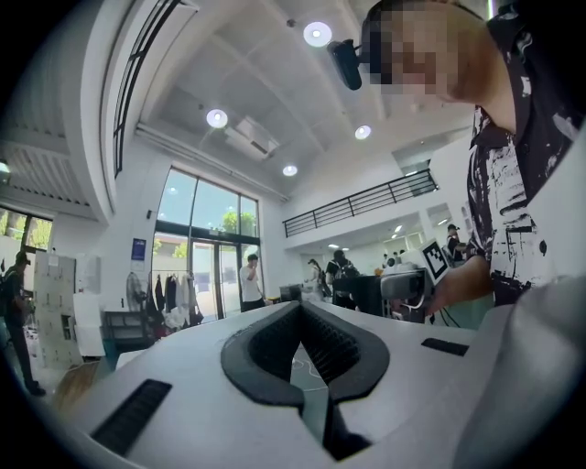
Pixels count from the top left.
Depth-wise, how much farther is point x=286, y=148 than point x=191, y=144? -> 2.0 m
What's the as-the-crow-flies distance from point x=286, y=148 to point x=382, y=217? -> 4.8 m
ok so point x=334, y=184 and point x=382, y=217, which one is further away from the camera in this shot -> point x=334, y=184
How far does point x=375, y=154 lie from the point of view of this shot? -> 4.8 m
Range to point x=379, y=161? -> 4.7 m
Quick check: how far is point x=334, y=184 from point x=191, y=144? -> 5.6 m
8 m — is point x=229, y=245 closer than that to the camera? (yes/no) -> yes
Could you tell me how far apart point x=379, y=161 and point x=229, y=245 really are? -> 6.5 m
